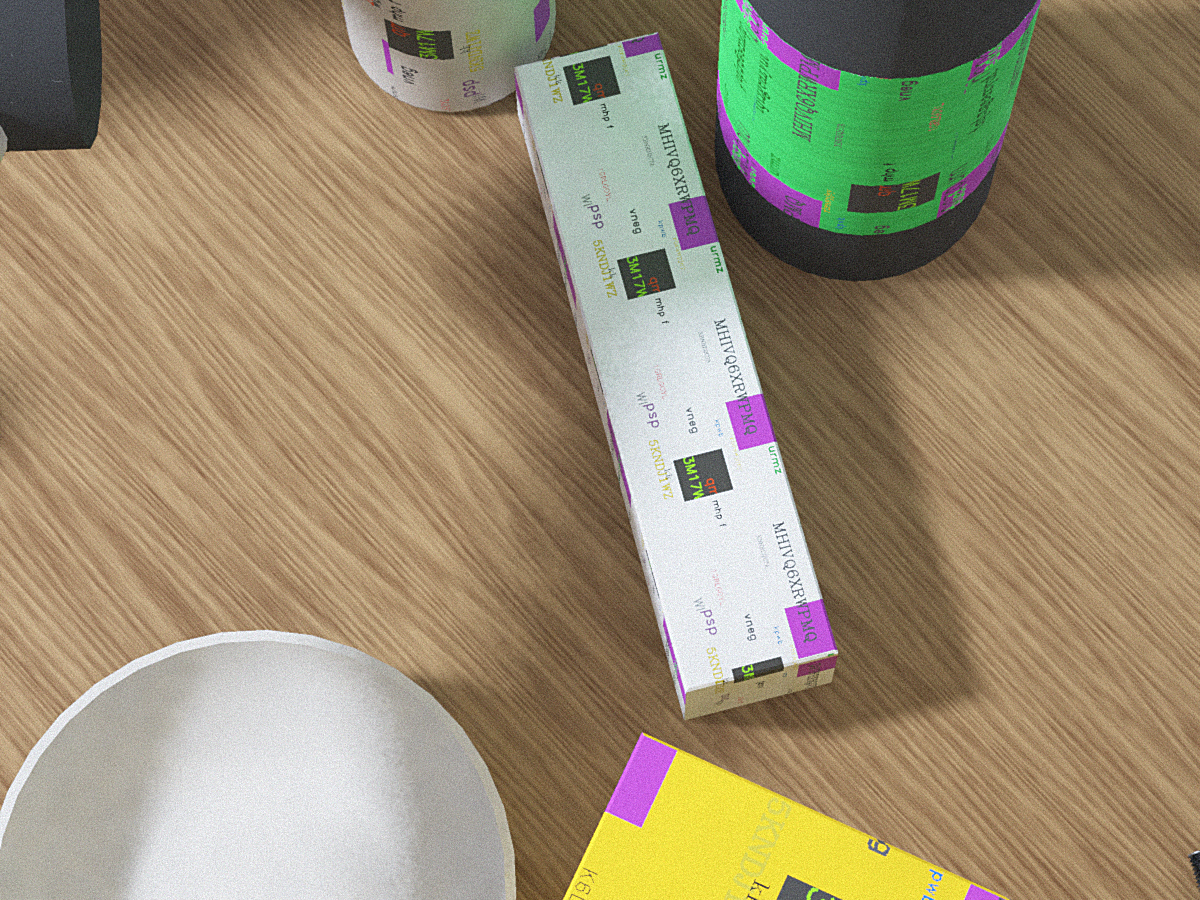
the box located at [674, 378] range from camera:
97.6 cm
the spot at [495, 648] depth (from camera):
99.2 cm
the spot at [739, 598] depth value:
95.6 cm
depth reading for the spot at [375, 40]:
100.5 cm
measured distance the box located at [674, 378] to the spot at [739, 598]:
6.9 cm
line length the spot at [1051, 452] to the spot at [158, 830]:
29.1 cm
